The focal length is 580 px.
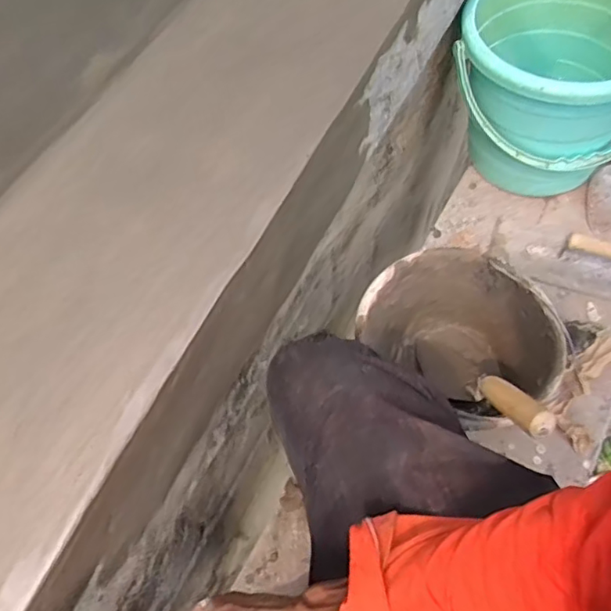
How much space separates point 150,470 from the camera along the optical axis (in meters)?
0.47

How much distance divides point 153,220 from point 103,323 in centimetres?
9.2

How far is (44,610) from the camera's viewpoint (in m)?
0.39

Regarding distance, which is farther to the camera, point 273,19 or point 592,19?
point 592,19

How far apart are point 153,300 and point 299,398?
0.21m

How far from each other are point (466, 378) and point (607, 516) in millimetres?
412

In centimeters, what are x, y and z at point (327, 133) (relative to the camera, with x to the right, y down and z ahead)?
(1.9, -15.0, 49.7)

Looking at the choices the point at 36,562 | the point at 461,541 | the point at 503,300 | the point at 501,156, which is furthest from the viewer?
the point at 501,156

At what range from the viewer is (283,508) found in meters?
0.80

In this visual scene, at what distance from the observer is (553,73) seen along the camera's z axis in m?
1.04

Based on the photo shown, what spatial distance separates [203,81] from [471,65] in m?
0.49

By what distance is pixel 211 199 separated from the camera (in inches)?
18.79

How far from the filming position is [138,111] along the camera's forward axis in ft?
1.63

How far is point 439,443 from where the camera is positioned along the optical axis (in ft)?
1.78

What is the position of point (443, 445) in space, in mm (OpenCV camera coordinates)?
(129, 131, 542)

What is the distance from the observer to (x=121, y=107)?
1.624 feet

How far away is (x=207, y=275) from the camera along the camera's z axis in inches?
17.66

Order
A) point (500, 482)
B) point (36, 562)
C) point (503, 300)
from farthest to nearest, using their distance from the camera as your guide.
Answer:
1. point (503, 300)
2. point (500, 482)
3. point (36, 562)

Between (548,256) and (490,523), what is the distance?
0.62 m

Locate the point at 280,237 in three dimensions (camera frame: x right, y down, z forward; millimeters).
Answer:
(-22, -60, 505)

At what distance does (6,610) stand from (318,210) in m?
0.40

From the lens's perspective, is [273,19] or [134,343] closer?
[134,343]

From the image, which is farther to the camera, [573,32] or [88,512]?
[573,32]
